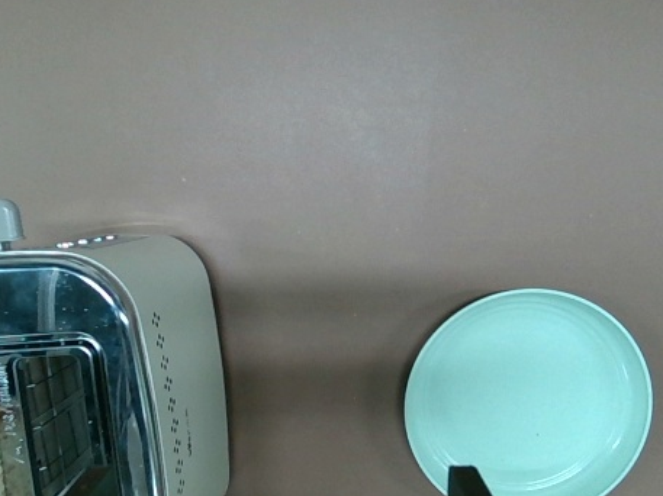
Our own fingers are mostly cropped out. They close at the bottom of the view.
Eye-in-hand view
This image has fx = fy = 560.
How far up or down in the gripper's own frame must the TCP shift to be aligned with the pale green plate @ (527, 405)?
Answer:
83 mm down
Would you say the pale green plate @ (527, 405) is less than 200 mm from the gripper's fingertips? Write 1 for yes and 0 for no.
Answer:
0
